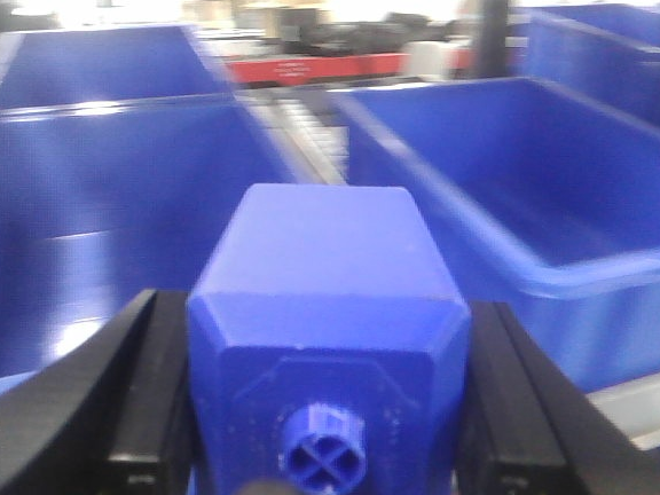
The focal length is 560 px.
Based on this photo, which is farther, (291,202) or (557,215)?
(557,215)

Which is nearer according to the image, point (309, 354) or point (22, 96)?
point (309, 354)

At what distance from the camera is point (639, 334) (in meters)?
0.519

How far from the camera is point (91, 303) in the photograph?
644mm

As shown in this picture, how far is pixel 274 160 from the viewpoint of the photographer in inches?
24.17

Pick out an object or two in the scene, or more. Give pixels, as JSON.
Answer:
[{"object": "roller track", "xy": [299, 135]}]

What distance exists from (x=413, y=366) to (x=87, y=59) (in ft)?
4.150

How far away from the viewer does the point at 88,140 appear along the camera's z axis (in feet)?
2.321

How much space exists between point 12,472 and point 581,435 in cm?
6.9

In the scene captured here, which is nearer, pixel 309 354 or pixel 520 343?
pixel 309 354

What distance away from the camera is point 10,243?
0.691 m

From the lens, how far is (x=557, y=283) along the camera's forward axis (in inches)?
17.04

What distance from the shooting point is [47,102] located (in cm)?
109.9

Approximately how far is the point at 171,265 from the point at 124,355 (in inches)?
25.41

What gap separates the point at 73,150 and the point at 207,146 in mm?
170

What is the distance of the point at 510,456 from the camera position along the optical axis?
0.076 metres

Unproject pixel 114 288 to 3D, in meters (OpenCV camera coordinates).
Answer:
(-0.241, 0.045, 0.627)

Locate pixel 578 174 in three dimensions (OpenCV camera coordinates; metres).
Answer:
(0.356, -0.105, 0.826)
